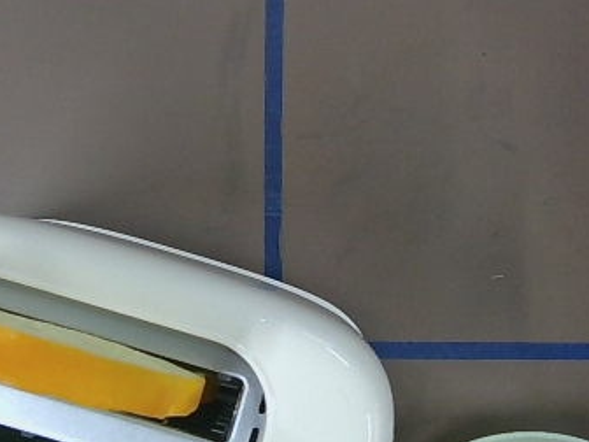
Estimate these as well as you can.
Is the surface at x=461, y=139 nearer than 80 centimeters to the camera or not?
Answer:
Yes
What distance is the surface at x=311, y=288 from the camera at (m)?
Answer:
The camera is 0.460 meters from the surface at x=311, y=288.
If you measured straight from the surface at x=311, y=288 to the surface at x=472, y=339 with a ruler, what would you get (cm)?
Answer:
Straight line: 9.7 centimeters.
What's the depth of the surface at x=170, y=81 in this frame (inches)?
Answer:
It's 18.1 inches away.
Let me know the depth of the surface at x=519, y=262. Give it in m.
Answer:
I'd estimate 0.458 meters.
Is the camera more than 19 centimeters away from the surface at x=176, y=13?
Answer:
Yes
